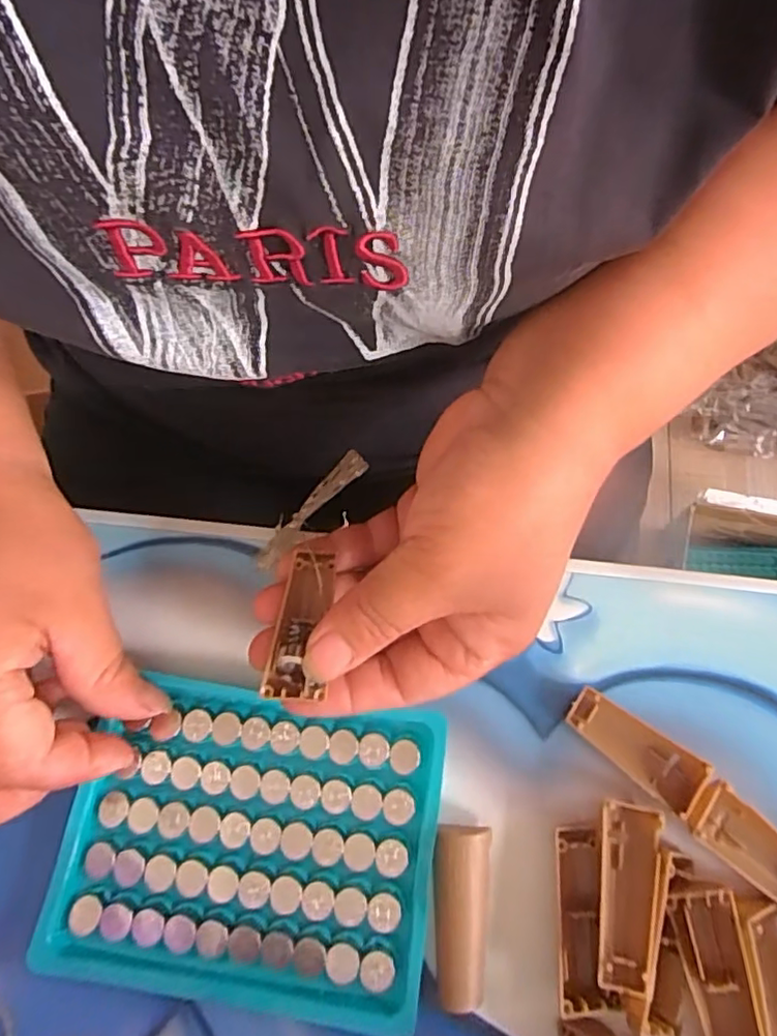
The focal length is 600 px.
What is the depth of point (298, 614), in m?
0.206
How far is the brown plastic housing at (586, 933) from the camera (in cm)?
20.4
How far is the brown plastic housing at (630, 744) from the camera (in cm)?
22.1
